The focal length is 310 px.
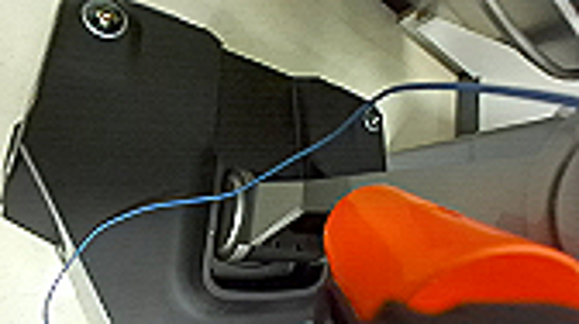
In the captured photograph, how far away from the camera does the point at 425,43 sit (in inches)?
53.08

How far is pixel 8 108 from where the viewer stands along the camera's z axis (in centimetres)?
56.5

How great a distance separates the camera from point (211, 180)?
0.42 m

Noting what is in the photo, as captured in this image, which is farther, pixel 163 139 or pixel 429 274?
pixel 163 139

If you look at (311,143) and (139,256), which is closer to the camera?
(139,256)

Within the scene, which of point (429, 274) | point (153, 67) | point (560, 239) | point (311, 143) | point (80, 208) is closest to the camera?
point (429, 274)

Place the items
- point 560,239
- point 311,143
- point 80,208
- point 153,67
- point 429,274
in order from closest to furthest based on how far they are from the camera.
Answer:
1. point 429,274
2. point 560,239
3. point 80,208
4. point 153,67
5. point 311,143

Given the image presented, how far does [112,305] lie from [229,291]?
0.13 m

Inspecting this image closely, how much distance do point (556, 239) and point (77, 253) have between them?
0.41m

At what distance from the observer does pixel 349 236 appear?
15.4 centimetres

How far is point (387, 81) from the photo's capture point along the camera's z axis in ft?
4.00

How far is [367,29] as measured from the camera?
1.18m

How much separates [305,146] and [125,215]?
0.34 m

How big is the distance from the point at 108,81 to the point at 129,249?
0.22m

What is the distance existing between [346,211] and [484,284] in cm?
7.0

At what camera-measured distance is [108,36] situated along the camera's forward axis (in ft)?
1.39

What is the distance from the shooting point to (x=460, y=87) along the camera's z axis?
258 millimetres

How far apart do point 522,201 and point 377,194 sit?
0.07m

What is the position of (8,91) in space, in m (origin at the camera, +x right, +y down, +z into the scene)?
(-0.511, -0.129, 0.568)

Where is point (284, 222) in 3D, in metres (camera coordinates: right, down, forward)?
(-0.005, 0.065, 0.339)

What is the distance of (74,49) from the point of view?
397 mm

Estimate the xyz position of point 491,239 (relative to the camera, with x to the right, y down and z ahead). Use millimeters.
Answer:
(69, 27, 107)

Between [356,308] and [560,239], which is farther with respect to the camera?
[560,239]
